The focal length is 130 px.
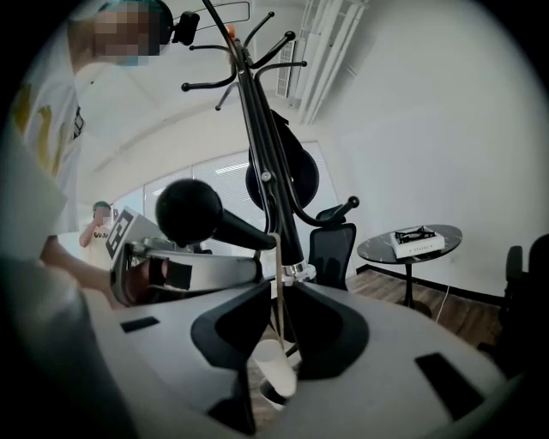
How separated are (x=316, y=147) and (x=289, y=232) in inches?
91.89

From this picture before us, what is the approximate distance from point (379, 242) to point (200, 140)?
2.837m

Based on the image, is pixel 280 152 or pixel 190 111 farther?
pixel 190 111

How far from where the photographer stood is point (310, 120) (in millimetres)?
1952

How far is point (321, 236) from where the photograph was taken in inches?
46.85

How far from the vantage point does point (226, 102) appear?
1.840m

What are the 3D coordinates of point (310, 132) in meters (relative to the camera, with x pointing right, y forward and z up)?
(0.585, 2.031, 1.526)

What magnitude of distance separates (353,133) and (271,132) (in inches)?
80.48

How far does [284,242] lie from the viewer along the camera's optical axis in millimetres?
151

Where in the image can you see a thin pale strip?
(279, 276)

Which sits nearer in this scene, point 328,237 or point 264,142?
point 264,142

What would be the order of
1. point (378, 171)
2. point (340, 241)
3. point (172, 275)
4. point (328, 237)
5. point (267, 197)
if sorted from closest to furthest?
point (172, 275) < point (267, 197) < point (340, 241) < point (328, 237) < point (378, 171)

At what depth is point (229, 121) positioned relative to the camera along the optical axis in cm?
189.4

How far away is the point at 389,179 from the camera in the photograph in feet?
3.913

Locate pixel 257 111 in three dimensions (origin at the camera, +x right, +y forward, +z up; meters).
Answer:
(-0.032, 0.166, 0.166)

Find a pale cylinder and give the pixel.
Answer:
[276,365]

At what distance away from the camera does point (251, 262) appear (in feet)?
0.336

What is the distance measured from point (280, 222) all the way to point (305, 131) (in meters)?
2.476

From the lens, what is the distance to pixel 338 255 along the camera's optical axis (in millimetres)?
919
